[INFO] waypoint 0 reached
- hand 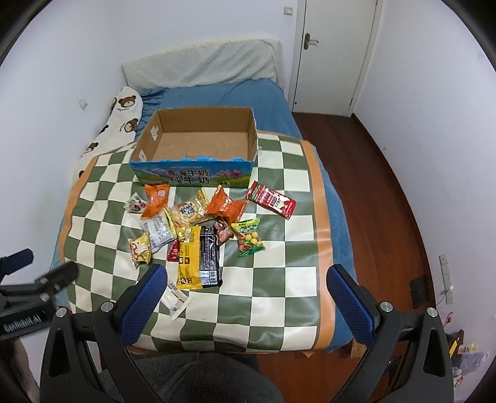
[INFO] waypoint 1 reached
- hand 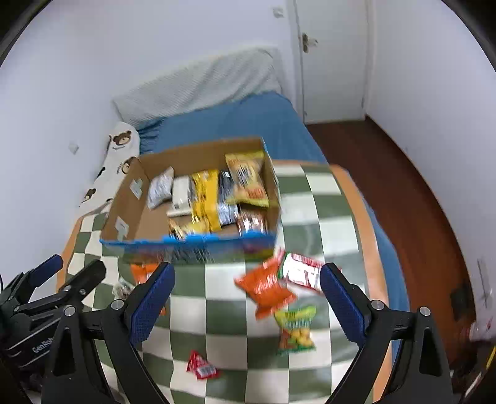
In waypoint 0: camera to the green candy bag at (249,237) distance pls 497 mm
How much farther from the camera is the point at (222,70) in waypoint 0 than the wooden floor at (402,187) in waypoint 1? 198 mm
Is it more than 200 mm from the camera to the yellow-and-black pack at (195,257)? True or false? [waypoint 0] True
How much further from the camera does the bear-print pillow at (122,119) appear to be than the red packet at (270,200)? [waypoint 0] 651 mm
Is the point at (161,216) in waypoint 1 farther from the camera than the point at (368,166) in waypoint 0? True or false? False
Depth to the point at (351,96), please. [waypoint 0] 1750 mm
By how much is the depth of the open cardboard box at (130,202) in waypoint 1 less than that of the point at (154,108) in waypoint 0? 955 mm
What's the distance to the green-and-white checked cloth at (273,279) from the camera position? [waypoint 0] 449 mm
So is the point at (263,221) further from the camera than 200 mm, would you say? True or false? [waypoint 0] True
